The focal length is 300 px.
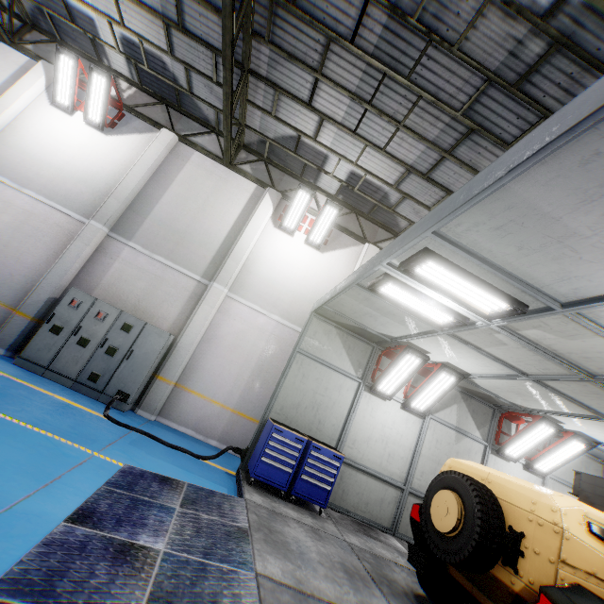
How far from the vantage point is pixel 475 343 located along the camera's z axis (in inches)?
219

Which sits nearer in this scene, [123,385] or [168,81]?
[123,385]

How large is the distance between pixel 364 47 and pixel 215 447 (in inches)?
409

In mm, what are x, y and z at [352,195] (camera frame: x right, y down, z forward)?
(1802, -3790, 10781)

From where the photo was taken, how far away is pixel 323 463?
6.31 metres

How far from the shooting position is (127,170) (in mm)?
9578

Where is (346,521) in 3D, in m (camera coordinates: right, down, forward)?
(0.97, 4.74, 6.52)

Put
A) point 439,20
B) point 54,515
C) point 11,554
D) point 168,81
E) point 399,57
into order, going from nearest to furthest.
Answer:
point 11,554 → point 54,515 → point 439,20 → point 399,57 → point 168,81

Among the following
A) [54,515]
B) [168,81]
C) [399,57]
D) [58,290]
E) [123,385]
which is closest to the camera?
[54,515]

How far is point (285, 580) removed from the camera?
10.9 feet

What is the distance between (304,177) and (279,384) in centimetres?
754

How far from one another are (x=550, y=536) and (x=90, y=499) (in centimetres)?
505

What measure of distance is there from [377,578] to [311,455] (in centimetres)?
225

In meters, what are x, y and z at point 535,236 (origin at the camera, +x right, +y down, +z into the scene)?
(2.25, -0.63, 2.90)

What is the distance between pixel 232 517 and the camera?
429cm

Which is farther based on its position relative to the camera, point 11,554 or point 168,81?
point 168,81

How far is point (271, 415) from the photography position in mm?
7133

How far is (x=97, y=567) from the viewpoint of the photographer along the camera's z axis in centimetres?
254

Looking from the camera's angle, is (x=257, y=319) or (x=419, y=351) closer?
(x=419, y=351)

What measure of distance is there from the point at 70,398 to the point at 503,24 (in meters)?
11.3

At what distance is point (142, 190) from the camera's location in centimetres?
955

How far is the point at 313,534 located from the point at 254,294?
644cm

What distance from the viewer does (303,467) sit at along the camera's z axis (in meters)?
6.20
